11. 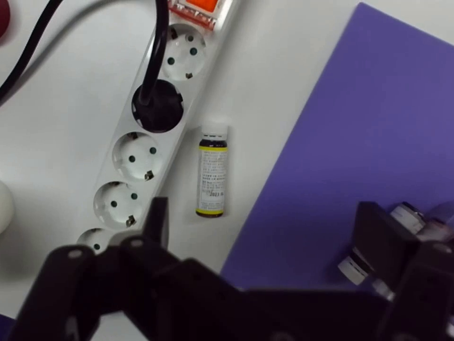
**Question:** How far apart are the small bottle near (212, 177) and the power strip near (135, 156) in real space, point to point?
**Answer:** Around 2.6 inches.

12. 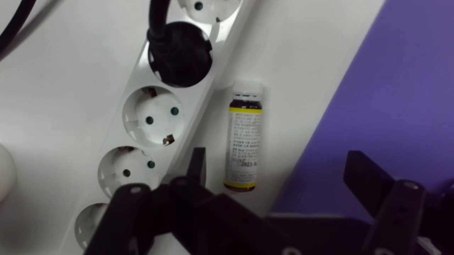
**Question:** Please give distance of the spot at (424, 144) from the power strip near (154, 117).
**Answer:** Just about 7.8 inches.

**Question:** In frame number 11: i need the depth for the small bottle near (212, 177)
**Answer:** About 11.2 inches.

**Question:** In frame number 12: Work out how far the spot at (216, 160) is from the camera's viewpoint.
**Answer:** Somewhere near 8.1 inches.

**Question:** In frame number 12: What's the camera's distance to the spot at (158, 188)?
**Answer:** Around 4.7 inches.

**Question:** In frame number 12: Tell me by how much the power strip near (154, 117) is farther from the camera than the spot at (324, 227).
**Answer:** The power strip near (154, 117) sits 3.5 inches further back.

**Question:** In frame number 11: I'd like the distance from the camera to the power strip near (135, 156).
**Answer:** Maybe 11.2 inches.

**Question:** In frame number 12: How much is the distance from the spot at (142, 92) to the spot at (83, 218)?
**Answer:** They're about 3.9 inches apart.

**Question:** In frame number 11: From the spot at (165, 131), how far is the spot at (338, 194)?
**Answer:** It's about 6.2 inches.

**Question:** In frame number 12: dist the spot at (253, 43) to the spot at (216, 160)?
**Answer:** About 3.7 inches, straight-line.

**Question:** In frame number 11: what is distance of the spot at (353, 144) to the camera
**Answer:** That's 11.9 inches.

